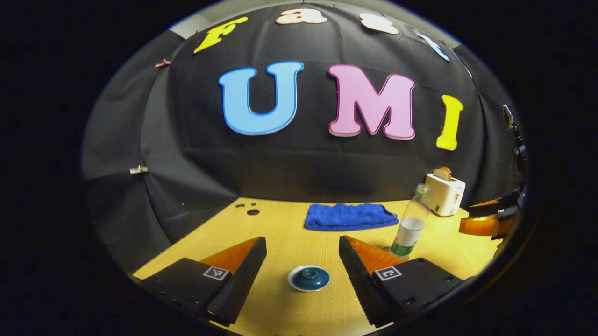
Query: how far away is point x=237, y=138 from the camera in this shot
Measure in cm. Format: JSON
Result: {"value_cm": 55.7}
Query: Tell me if point x=333, y=91 is beyond 110 centimeters from the camera. Format: JSON
Result: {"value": false}
Query: Is point x=408, y=264 more than 2.8 centimeters from where the picture was taken? Format: JSON
Result: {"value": true}
